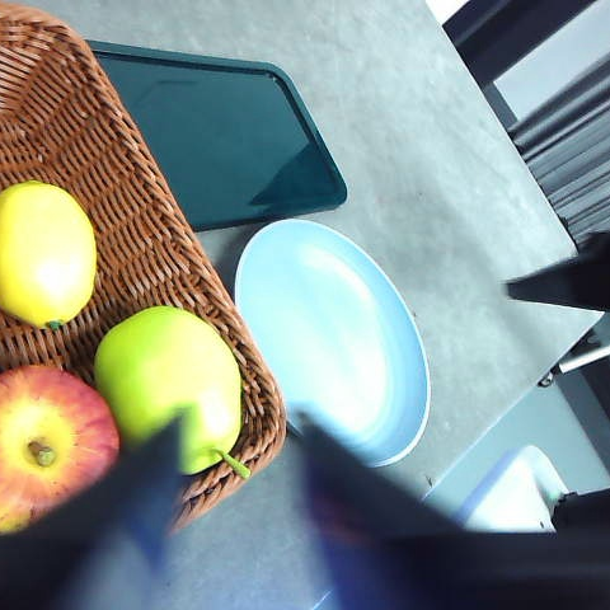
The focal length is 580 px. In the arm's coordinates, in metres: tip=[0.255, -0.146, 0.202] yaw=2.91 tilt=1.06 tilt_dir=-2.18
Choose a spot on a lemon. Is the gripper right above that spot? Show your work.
Lemon: pixel (38, 252)
Spot straight below the gripper: (13, 558)
Offset right in the picture ~ -0.031 m, ignoring height (the point only appears right of the landing spot because of the viewpoint)
Offset up in the picture ~ 0.123 m
Picture right, in the arm's axes = (cos(yaw), sin(yaw)) = (cos(2.91), sin(2.91)) = (-0.973, 0.230)
Picture up, in the arm's axes = (-sin(yaw), cos(yaw)) = (-0.230, -0.973)
Move = offset right * picture right + offset up * picture up = -0.031 * (-0.973, 0.230) + 0.123 * (-0.230, -0.973) = (0.002, -0.127) m
Goal = tip + move = (0.255, -0.146) + (0.002, -0.127) = (0.257, -0.273) m
Distance to move = sqrt(0.002**2 + (-0.127)**2) = 0.127 m
Lined up (within 0.02 m)? 0.127 >= 0.02, so no
